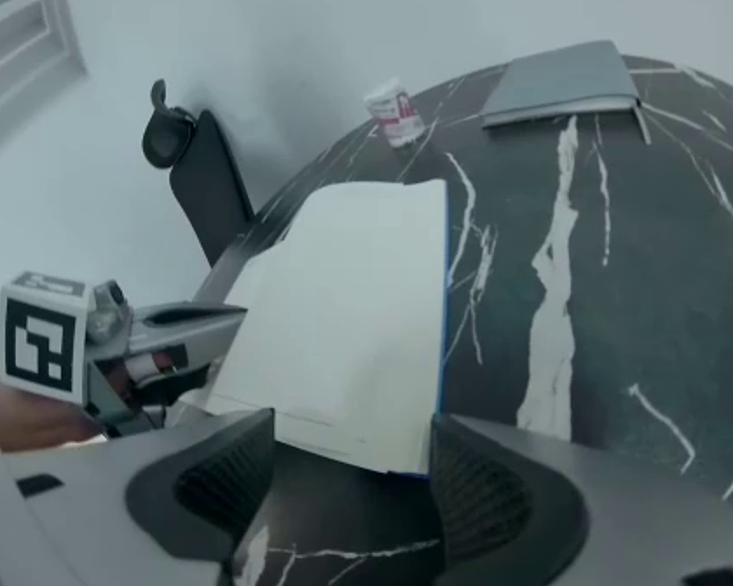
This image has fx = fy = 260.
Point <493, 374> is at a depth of 0.11 m.
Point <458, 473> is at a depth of 0.07 m.
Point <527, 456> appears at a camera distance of 0.05 m.
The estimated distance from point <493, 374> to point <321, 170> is 0.46 m.
